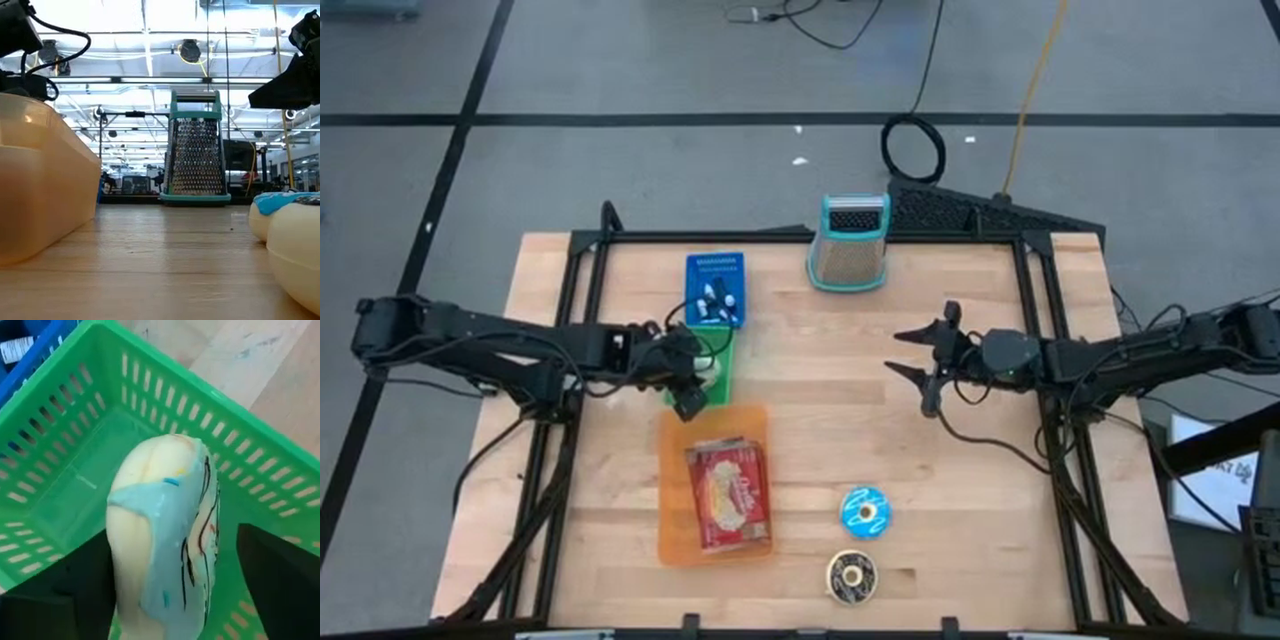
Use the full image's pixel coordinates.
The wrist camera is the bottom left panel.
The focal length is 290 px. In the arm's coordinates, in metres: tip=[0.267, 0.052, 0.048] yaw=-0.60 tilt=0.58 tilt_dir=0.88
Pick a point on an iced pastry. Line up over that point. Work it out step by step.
Iced pastry: pixel (164, 529)
Spot straight below the gripper: (179, 533)
Gap right in the picture ≈ -0.008 m
Gap up in the picture ≈ -0.001 m
Picture right, in the arm's axes = (cos(yaw), sin(yaw)) = (cos(-0.60), sin(-0.60)) = (0.825, -0.565)
Picture up, in the arm's axes = (-sin(yaw), cos(yaw)) = (0.565, 0.825)
Move = gap right × picture right + gap up × picture up = -0.008 × (0.825, -0.565) + (-0.001) × (0.565, 0.825) = (-0.007, 0.004) m
Target = tip + move = (0.267, 0.052) + (-0.007, 0.004) = (0.260, 0.056) m
Length of the move = √((-0.007)² + 0.004²) = 0.008 m
Lined up before the move (within 0.02 m)? 0.008 < 0.02, so yes
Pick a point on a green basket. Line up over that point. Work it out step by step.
Green basket: pixel (25, 498)
Spot straight below the gripper: (179, 533)
Gap right in the picture ≈ -0.077 m
Gap up in the picture ≈ 0.021 m
Picture right, in the arm's axes = (cos(yaw), sin(yaw)) = (cos(-0.60), sin(-0.60)) = (0.825, -0.565)
Picture up, in the arm's axes = (-sin(yaw), cos(yaw)) = (0.565, 0.825)
Move = gap right × picture right + gap up × picture up = -0.077 × (0.825, -0.565) + 0.021 × (0.565, 0.825) = (-0.052, 0.061) m
Target = tip + move = (0.267, 0.052) + (-0.052, 0.061) = (0.215, 0.113) m
Length of the move = √((-0.052)² + 0.061²) = 0.080 m
Lined up before the move (within 0.02 m)? 0.080 ≥ 0.02, so no
